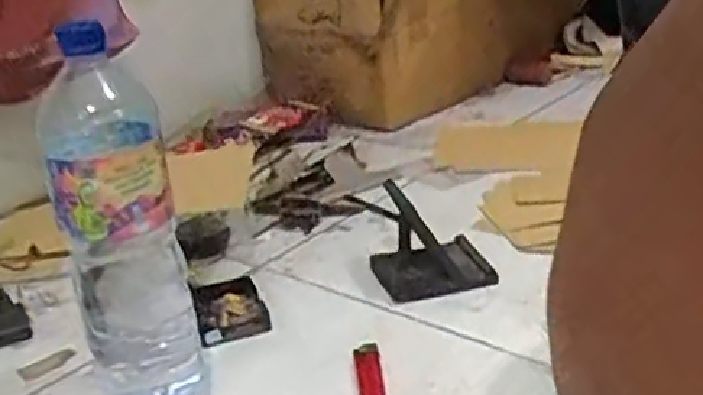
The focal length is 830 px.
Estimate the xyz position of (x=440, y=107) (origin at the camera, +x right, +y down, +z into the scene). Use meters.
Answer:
(0.155, -0.156, 1.452)

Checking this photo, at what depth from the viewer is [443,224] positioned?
967mm

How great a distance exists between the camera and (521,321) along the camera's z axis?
0.77 meters

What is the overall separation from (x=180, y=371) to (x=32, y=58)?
52.0 centimetres

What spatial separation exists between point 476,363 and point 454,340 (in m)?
0.05

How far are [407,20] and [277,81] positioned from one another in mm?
227

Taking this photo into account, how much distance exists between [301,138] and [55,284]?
1.541ft

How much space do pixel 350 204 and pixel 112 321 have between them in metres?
0.46

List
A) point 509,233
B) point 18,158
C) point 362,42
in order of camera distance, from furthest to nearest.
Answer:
point 362,42 > point 18,158 > point 509,233

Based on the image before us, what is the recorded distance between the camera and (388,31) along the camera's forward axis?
128.6 cm

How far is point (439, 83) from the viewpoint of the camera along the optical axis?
1408 mm

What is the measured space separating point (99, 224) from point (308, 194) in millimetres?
516

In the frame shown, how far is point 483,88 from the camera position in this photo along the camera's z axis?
58.68 inches

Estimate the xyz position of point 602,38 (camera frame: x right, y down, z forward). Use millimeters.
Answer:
(494, -313, 1643)

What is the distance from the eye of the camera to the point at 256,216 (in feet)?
3.40

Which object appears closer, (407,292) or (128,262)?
(128,262)

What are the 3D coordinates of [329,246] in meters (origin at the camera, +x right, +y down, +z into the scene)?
(-0.026, 0.058, 0.971)

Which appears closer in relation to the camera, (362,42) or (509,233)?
(509,233)

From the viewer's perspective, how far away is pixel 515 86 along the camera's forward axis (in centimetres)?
149.3

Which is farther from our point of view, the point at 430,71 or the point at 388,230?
the point at 430,71

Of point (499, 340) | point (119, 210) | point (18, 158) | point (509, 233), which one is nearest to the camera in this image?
point (119, 210)

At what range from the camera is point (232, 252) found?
37.56 inches

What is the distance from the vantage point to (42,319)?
858mm
